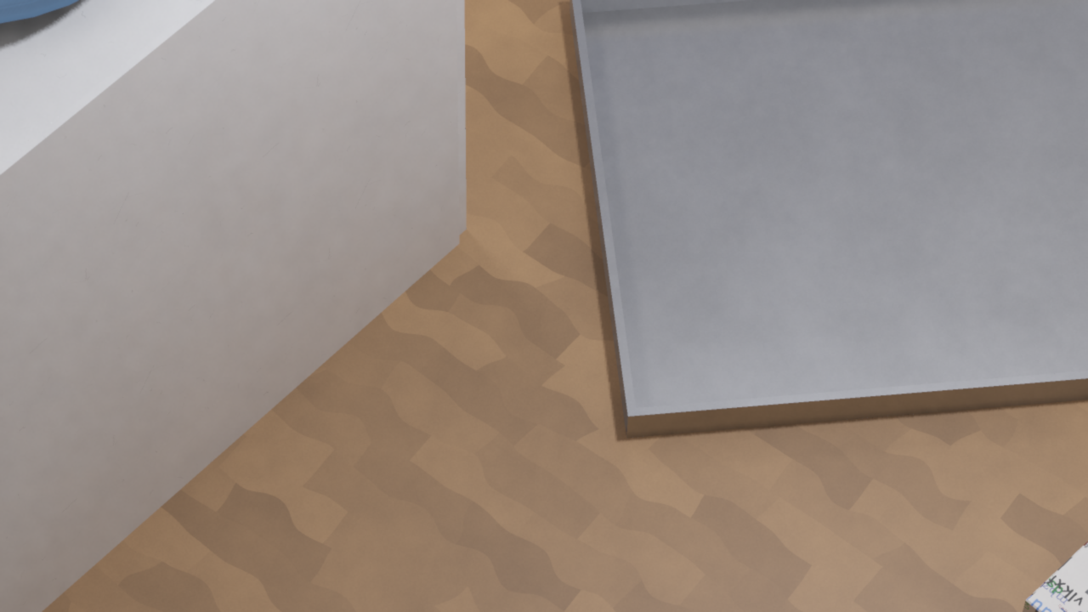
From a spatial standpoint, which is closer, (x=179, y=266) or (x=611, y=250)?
(x=179, y=266)

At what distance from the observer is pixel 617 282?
1899mm

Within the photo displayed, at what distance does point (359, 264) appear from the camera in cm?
185.8

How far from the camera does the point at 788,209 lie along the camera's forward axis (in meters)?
1.947

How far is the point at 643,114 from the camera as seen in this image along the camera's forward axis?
6.490 feet

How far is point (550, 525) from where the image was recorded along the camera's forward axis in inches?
72.75

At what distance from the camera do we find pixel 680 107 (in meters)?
1.981

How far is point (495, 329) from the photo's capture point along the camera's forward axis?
1.909 m

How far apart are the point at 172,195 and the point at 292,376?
9.38 inches

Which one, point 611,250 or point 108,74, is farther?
point 611,250

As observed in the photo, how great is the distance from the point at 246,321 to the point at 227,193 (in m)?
0.114

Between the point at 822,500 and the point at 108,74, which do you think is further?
the point at 822,500

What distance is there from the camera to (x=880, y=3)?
2019mm

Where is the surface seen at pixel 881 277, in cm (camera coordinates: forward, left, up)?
(192.5, -17.5, 1.5)

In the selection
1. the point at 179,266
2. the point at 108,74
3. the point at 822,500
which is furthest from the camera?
the point at 822,500

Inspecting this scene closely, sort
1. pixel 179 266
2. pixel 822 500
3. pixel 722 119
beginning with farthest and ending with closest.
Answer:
pixel 722 119, pixel 822 500, pixel 179 266

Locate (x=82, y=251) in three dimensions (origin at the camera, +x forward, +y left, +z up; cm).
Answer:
(162.5, 20.2, 2.4)

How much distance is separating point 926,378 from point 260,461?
13.39 inches

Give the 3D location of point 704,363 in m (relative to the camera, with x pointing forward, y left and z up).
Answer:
(1.896, -0.082, -0.029)

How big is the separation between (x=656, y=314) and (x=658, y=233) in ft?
0.163

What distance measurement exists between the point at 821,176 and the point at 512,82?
0.570 ft

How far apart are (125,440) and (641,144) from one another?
0.351 m

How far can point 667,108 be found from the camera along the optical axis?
1.981 meters
